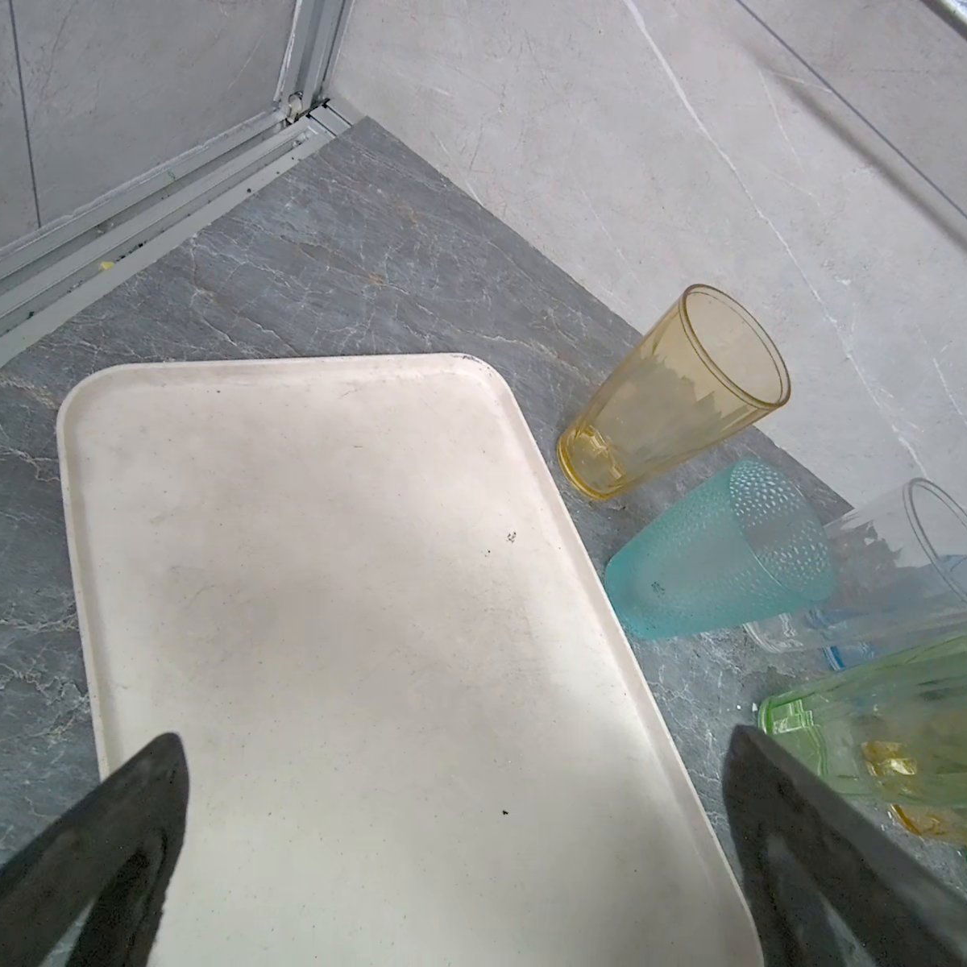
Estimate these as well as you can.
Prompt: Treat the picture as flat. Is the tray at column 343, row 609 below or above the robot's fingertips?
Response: above

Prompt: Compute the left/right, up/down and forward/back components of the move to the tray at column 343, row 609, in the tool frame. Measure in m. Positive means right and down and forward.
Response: (-0.058, 0.100, 0.154)

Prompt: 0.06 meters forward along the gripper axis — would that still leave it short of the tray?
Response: yes

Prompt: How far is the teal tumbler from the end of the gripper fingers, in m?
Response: 0.232

